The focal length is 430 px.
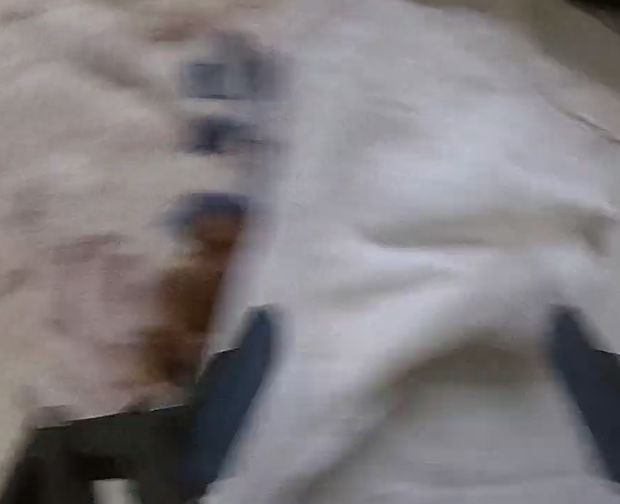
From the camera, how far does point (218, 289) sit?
0.566ft

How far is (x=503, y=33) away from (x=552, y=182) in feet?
0.301

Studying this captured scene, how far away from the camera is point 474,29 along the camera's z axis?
0.198m

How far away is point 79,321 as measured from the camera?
16.3 centimetres

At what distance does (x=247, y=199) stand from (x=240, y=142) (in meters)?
0.025

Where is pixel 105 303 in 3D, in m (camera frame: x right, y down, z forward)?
(-0.087, 0.023, 0.166)

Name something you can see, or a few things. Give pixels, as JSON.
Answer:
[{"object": "white garment", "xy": [479, 140]}]

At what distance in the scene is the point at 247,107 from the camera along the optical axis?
18.0 centimetres

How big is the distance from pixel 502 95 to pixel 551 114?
0.031 metres

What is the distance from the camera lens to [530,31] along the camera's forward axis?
0.200m

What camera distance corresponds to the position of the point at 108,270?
168mm

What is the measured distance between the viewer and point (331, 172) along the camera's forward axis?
17.9cm

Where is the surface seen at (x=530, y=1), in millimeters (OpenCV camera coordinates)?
(127, -151, 202)

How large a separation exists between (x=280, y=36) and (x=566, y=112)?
157 millimetres

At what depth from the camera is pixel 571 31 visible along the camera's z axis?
20.5 centimetres
